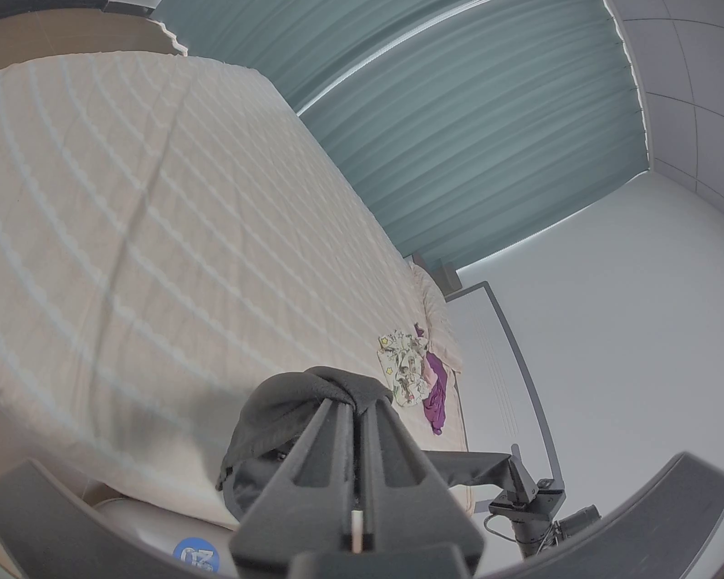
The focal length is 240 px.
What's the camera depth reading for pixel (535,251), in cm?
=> Pixel (535,251) sits about 164 cm away.
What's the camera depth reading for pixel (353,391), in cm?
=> Pixel (353,391) sits about 9 cm away.
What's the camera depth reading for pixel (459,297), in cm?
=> Pixel (459,297) sits about 181 cm away.
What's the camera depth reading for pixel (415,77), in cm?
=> Pixel (415,77) sits about 111 cm away.
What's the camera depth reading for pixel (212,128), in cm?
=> Pixel (212,128) sits about 47 cm away.
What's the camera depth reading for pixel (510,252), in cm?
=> Pixel (510,252) sits about 180 cm away.
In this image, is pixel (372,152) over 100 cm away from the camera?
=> yep
